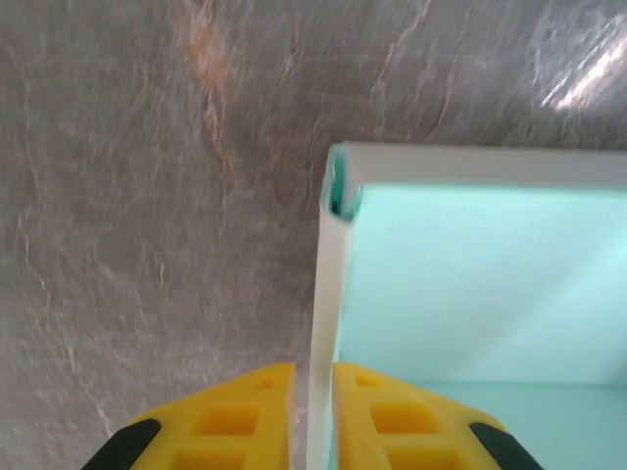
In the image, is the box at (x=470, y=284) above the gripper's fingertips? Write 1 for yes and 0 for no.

1

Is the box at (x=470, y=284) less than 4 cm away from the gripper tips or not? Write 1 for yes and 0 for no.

0

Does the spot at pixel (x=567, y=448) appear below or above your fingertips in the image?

below

